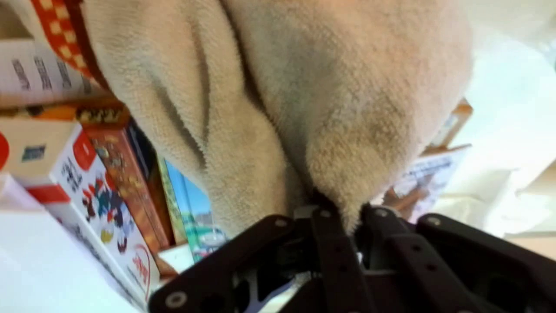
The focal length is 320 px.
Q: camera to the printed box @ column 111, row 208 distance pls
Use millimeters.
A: 270 millimeters.
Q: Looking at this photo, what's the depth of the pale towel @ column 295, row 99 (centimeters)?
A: 14.7 centimeters.
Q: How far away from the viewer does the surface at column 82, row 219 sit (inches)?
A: 9.1 inches.
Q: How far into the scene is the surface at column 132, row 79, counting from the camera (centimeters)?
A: 14.8 centimeters.
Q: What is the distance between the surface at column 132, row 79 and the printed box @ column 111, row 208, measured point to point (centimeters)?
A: 16.3 centimeters.
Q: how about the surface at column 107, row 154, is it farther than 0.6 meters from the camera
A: Nope.
